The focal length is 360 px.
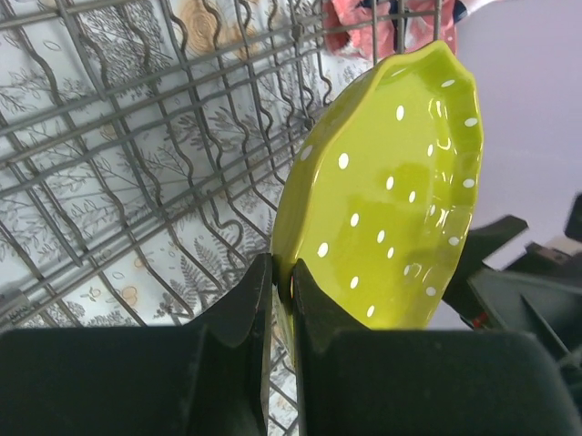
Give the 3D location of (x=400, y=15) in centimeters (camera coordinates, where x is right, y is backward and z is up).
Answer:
(10.2, -33.3, 18.9)

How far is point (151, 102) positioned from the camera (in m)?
0.23

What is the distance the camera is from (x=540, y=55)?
57.8 cm

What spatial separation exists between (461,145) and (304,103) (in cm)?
16.1

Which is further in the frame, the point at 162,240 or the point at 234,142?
the point at 234,142

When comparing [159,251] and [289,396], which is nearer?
[159,251]

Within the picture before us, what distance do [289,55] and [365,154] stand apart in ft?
0.62

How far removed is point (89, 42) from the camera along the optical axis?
19.7cm

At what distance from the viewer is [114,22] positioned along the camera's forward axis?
0.20 m

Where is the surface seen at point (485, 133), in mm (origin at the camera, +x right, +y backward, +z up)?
(345, -634, 150)

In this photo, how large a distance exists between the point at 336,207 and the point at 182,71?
0.514 feet

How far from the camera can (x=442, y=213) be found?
259 millimetres

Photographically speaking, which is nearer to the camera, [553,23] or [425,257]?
[425,257]

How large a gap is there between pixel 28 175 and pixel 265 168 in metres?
0.19

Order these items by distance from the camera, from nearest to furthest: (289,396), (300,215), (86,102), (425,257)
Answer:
(300,215)
(86,102)
(425,257)
(289,396)

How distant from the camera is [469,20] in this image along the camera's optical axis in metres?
0.64

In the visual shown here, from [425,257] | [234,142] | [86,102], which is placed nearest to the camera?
[86,102]

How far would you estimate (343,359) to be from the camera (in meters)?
0.04

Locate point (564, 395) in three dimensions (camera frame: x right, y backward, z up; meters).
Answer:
(0.023, -0.030, -0.015)

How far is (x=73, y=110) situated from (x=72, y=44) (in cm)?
3.5

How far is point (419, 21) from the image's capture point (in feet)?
1.14

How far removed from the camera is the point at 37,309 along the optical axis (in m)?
0.21

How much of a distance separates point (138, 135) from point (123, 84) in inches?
1.28
